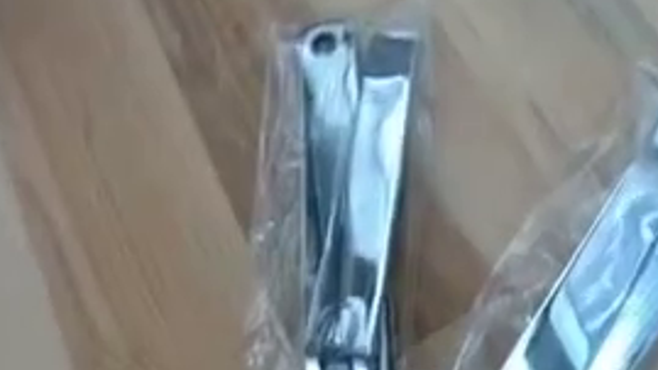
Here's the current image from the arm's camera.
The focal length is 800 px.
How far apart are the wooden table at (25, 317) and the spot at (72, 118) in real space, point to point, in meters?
~0.043 m.
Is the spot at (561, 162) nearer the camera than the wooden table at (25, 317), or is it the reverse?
The spot at (561, 162).
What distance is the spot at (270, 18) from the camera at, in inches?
~6.7 in.
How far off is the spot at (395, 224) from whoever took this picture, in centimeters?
~14.4 cm.
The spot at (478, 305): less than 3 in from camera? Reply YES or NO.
NO.
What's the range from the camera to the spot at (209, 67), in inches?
~6.8 in.
